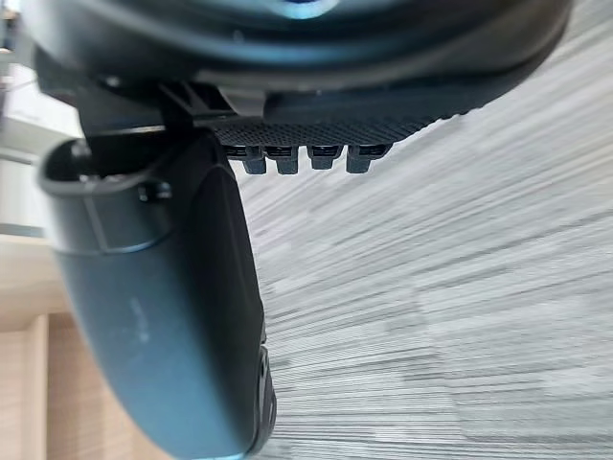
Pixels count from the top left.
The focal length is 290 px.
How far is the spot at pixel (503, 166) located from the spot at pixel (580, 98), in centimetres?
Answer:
15.8 centimetres.
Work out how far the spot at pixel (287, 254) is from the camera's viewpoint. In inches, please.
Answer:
36.3 inches.
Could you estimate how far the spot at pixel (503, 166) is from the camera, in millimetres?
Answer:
563 millimetres.
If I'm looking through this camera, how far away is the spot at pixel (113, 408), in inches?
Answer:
41.2 inches.
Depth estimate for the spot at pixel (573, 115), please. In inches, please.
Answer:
19.6 inches.
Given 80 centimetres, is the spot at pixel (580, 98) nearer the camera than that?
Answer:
Yes.
